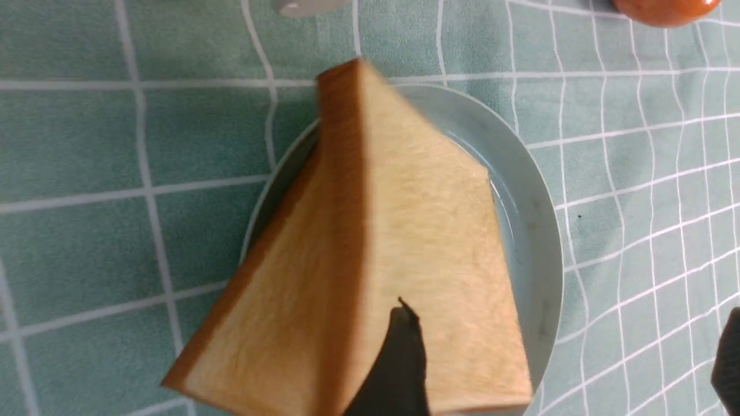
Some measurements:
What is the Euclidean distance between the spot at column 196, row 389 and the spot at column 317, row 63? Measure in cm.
14.3
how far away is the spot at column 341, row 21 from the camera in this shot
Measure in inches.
9.3
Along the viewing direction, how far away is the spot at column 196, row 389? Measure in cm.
14.5
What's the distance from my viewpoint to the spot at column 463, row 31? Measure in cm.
27.9
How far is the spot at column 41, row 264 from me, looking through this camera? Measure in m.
0.167
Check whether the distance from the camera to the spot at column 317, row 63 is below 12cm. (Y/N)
N
